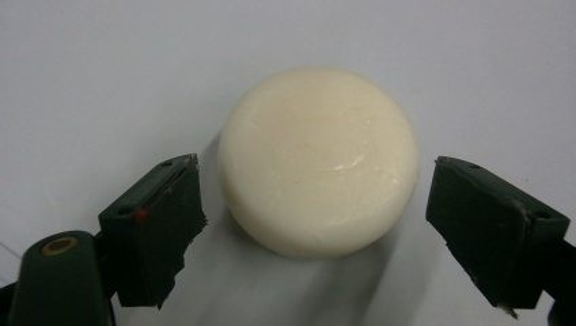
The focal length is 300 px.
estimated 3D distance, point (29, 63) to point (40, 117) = 3.0 centimeters
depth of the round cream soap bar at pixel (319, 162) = 9.1 centimeters
